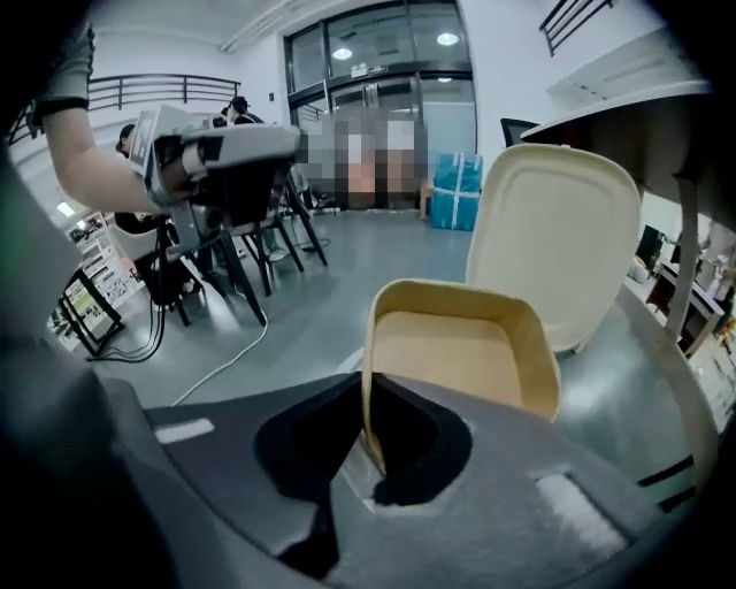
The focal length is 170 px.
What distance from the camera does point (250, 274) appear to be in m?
1.381

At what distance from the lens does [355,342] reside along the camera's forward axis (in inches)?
29.19

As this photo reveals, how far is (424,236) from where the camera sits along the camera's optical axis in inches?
70.93

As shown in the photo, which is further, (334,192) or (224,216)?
(334,192)

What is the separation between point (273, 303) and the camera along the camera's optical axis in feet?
3.308

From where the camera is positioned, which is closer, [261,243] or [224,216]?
[224,216]

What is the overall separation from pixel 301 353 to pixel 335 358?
0.152 metres

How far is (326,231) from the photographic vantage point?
2227 mm

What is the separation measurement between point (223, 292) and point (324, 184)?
3.180 metres

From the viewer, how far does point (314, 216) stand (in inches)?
127.50

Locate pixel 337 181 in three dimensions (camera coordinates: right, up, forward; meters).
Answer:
(-0.615, 2.225, 3.212)

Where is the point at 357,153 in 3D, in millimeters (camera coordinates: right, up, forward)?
(-196, 2555, 2783)

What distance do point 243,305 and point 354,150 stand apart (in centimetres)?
329.1

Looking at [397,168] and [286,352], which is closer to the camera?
[286,352]

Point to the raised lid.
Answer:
[564,230]

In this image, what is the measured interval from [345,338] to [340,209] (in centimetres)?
338.5

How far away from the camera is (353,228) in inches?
88.40

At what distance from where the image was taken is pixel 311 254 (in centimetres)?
161.3
